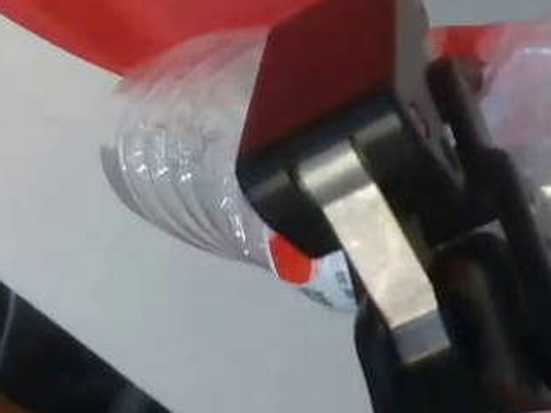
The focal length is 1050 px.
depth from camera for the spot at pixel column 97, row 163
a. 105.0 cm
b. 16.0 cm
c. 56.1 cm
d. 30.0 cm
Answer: c.
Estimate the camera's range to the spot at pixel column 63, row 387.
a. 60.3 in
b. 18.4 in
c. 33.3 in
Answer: c.
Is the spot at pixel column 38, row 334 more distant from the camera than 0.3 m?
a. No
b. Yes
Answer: b.
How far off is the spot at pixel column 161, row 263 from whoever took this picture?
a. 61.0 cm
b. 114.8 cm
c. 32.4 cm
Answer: a.
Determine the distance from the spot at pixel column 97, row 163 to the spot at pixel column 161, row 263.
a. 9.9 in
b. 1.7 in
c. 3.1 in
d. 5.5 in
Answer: c.
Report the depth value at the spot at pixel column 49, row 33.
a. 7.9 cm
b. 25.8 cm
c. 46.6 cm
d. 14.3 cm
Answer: c.
